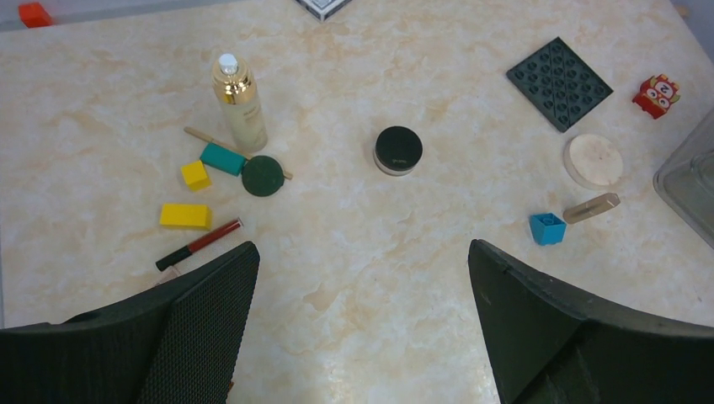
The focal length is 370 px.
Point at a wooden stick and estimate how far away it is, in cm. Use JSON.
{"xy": [192, 130], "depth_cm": 47.0}
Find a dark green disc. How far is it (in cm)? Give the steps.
Location: (261, 174)
Edge pixels: (258, 155), (266, 195)
Size in pixels = √((266 − 258)² + (195 − 155)²) = 41 px
True size ≈ 5.2 cm
Depth = focal length × true size / size in pixels = 370 × 5.2 / 41 = 46.9 cm
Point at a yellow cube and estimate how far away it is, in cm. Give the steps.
Location: (197, 180)
Edge pixels: (190, 163), (201, 188)
Size in pixels = √((201 − 190)² + (188 − 163)²) = 27 px
True size ≈ 3.2 cm
Depth = focal length × true size / size in pixels = 370 × 3.2 / 27 = 43.9 cm
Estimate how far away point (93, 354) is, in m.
0.059
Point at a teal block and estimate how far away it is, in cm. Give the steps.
Location: (219, 157)
Edge pixels: (204, 151), (242, 168)
Size in pixels = √((242 − 204)² + (168 − 151)²) = 42 px
True size ≈ 5.2 cm
Depth = focal length × true size / size in pixels = 370 × 5.2 / 42 = 45.8 cm
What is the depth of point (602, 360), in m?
0.066
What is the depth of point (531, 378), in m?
0.093
